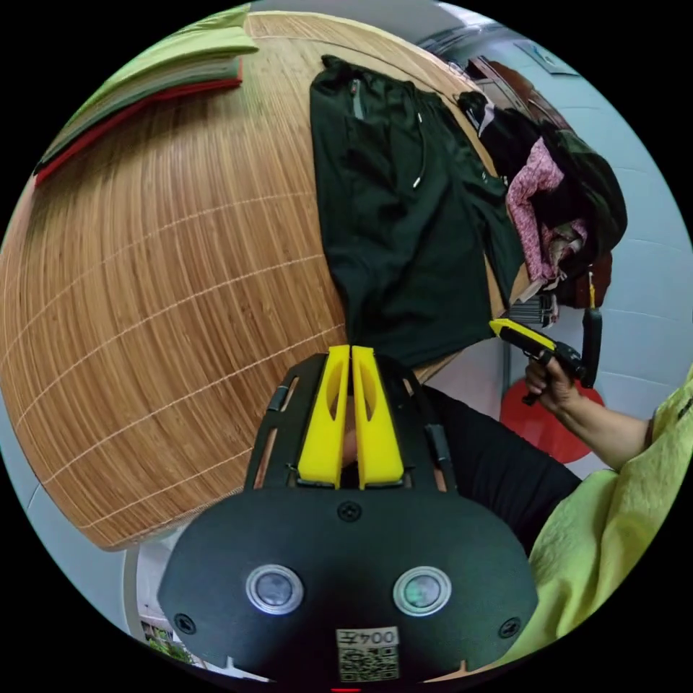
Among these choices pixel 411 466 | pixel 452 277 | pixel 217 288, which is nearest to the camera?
pixel 411 466

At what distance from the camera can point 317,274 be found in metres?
0.21

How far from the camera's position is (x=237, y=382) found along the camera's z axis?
181mm

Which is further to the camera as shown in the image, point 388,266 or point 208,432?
point 388,266

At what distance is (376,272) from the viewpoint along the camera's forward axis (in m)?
0.24

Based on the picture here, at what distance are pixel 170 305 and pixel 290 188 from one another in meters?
0.18

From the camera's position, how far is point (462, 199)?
11.93 inches

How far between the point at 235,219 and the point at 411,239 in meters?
0.22

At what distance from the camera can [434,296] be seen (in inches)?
11.54

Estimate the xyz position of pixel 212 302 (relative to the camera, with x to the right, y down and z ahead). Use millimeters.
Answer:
(-127, -49, 161)

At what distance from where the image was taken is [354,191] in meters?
0.21

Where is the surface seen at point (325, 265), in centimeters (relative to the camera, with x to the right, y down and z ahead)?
(-2.6, -10.1, 21.7)

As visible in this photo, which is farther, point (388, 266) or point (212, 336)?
point (388, 266)

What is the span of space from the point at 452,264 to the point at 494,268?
0.640 ft

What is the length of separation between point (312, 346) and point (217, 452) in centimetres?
15.6

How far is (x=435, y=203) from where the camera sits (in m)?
0.26

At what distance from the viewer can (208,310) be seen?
16.1 cm

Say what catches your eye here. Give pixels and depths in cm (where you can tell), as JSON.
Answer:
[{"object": "black shorts", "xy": [397, 216], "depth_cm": 24.8}, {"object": "bamboo mat", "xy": [144, 289]}]
